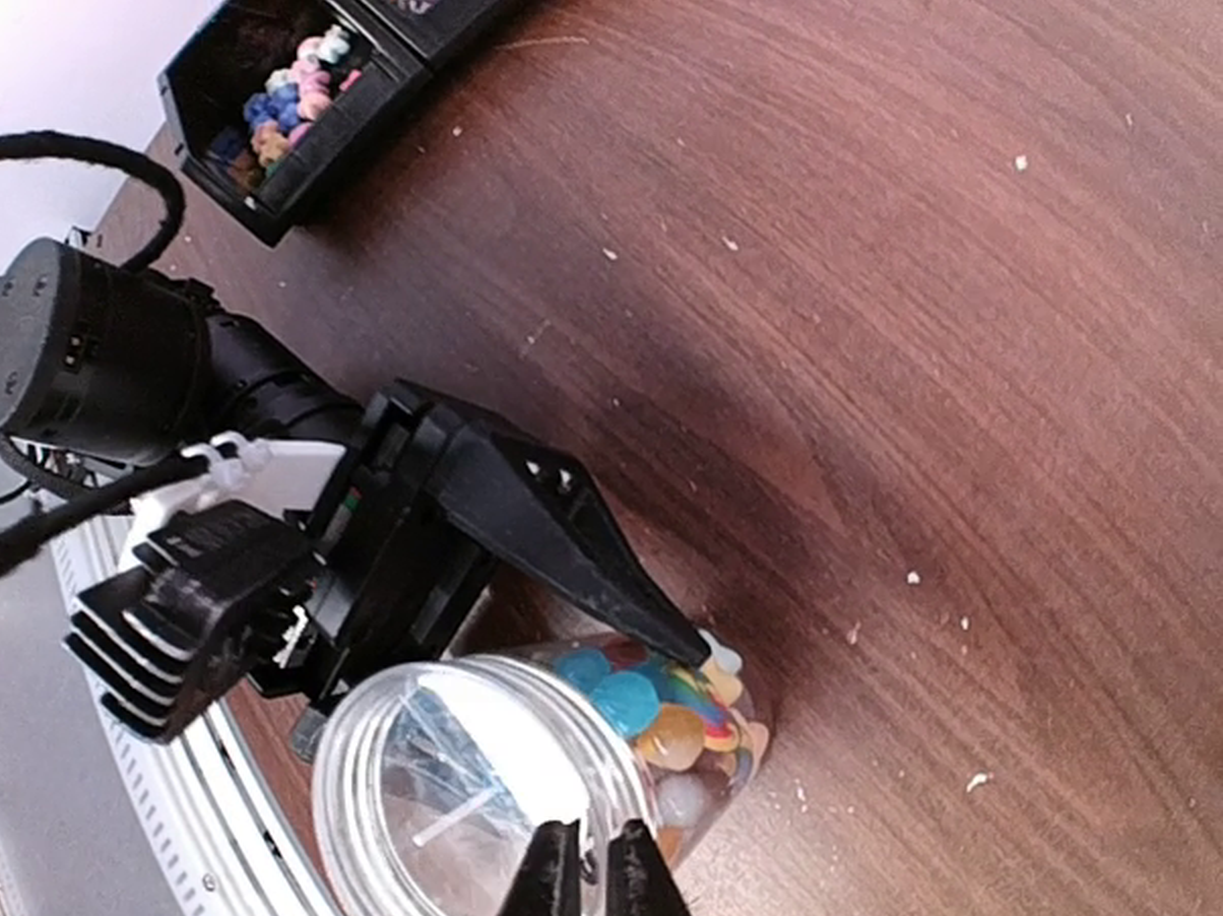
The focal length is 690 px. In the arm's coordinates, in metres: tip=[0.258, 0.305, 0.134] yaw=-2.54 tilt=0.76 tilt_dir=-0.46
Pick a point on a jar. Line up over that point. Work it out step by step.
Jar: pixel (443, 762)
Going straight down, the gripper lands at: (673, 794)
Error right in the picture ≈ -0.033 m
Error up in the picture ≈ 0.009 m
Picture right, in the arm's axes = (cos(yaw), sin(yaw)) = (cos(-2.54), sin(-2.54)) = (-0.824, -0.566)
Picture up, in the arm's axes = (-sin(yaw), cos(yaw)) = (0.566, -0.824)
Move = error right × picture right + error up × picture up = -0.033 × (-0.824, -0.566) + 0.009 × (0.566, -0.824) = (0.032, 0.011) m
New position = tip + move = (0.258, 0.305) + (0.032, 0.011) = (0.290, 0.316) m
Distance to move = √(0.032² + 0.011²) = 0.034 m
Lined up before the move (within 0.02 m)? 0.034 ≥ 0.02, so no
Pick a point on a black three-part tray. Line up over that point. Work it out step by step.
Black three-part tray: pixel (407, 37)
Going straight down, the gripper lands at: (673, 794)
Error right in the picture ≈ -0.122 m
Error up in the picture ≈ 0.299 m
Picture right, in the arm's axes = (cos(yaw), sin(yaw)) = (cos(-2.54), sin(-2.54)) = (-0.824, -0.566)
Picture up, in the arm's axes = (-sin(yaw), cos(yaw)) = (0.566, -0.824)
Move = error right × picture right + error up × picture up = -0.122 × (-0.824, -0.566) + 0.299 × (0.566, -0.824) = (0.270, -0.177) m
New position = tip + move = (0.258, 0.305) + (0.270, -0.177) = (0.528, 0.128) m
Distance to move = √(0.270² + (-0.177)²) = 0.323 m
Lined up before the move (within 0.02 m)? 0.323 ≥ 0.02, so no
